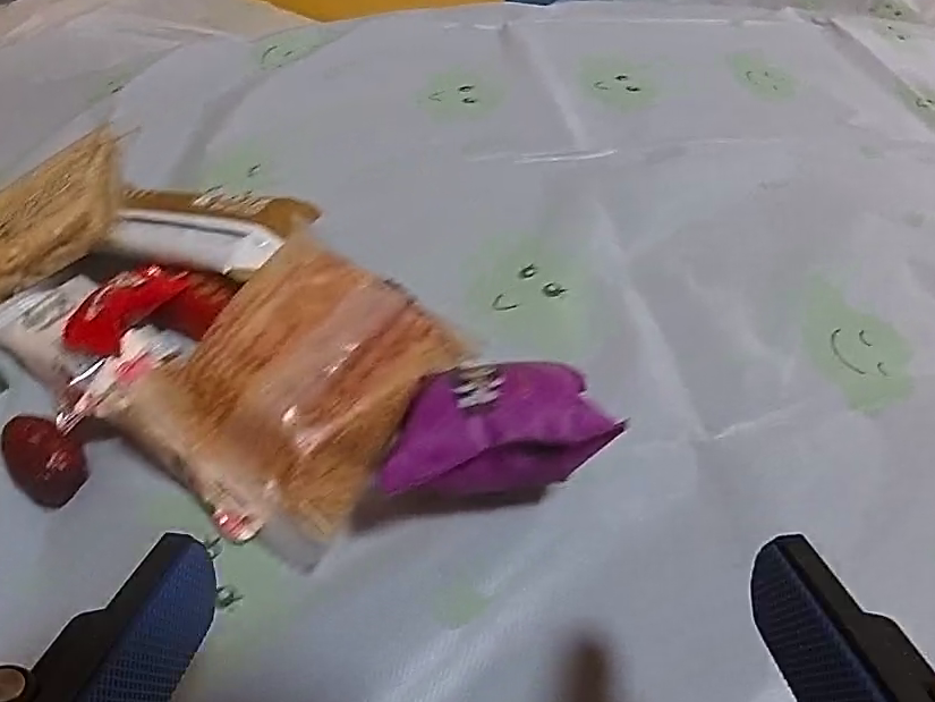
Q: If you removed whichever of the purple packet at pixel x=496, y=431 or the red date is further right in the image, which would remain?
A: The red date.
Q: In the OpenGL convention, where the camera looks down the negative z axis, which object has a z value nearer to zero, the purple packet at pixel x=496, y=431 or the oat bar pack?
A: The purple packet.
Q: Which way, left or right in the camera view, would the oat bar pack need to slide to close the horizontal gap with the purple packet at pixel x=496, y=431?
A: Right.
Q: To get the red date more centred, should the arm rotate the camera a bit right?
A: No.
Q: Of the two sideways gaps around the oat bar pack, is the gap to the left border the smaller one?
A: Yes.
